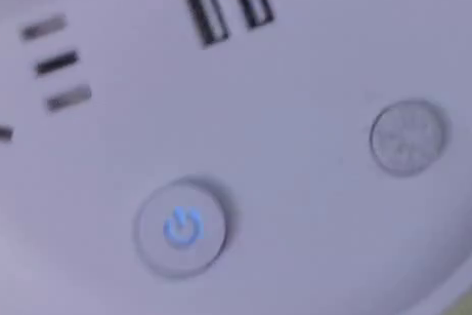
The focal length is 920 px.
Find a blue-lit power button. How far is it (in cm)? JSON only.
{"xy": [179, 219], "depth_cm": 15.6}
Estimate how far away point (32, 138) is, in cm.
15.7
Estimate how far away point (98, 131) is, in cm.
15.8
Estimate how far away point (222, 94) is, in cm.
16.1
